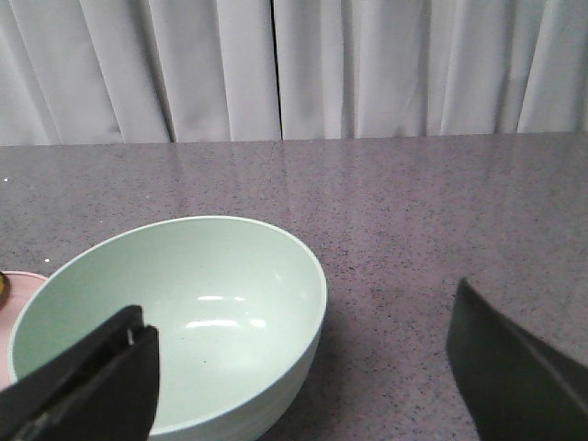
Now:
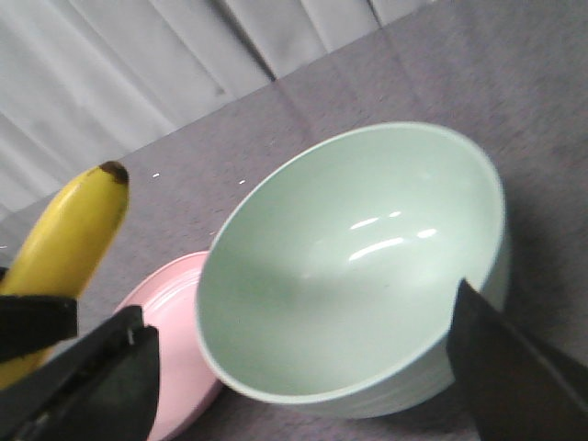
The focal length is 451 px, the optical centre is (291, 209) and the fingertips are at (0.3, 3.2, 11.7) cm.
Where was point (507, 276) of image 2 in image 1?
[303, 379]
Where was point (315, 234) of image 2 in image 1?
[159, 294]
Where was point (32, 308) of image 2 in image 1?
out of view
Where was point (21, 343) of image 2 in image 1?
out of view
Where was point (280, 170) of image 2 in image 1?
[148, 227]
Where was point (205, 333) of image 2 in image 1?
[14, 353]
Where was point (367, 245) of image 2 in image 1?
[204, 319]
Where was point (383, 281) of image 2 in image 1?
[203, 356]
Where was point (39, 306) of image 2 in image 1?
out of view
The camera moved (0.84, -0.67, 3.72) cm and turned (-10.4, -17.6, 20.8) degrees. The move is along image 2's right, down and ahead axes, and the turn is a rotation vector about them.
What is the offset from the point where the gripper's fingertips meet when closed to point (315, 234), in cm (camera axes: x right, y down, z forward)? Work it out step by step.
Same point in image 1: (159, 294)
Lens distortion: small
With the camera's turn undone = (159, 294) rotated by (10.4, 17.6, -20.8) degrees = (322, 226)
Parallax in y = 226 - 234 = -8 px, too small to triangulate
Depth by eye ≈ 36.3 cm
Right of the camera = (x - centre x) × depth / focal length = (315 - 291) × 36.3 / 451 = 1.9 cm
Down from the camera = (y - centre y) × depth / focal length = (234 - 209) × 36.3 / 451 = 2.0 cm
Offset = (right, down, depth) - fingertips = (1.9, 2.0, 36.3) - (0.3, 3.2, 11.7) = (1.6, -1.2, 24.6) cm
Between the fingers? no
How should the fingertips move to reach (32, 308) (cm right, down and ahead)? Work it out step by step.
Same point in image 1: out of view, so can't triangulate
Depth by eye ≈ 21.7 cm
Right of the camera ≈ -12.3 cm
Down from the camera ≈ 4.7 cm
Offset = (right, down, depth) - fingertips = (-12.3, 4.7, 21.7) - (0.3, 3.2, 11.7) = (-12.6, 1.5, 10.0) cm
Between the fingers? no
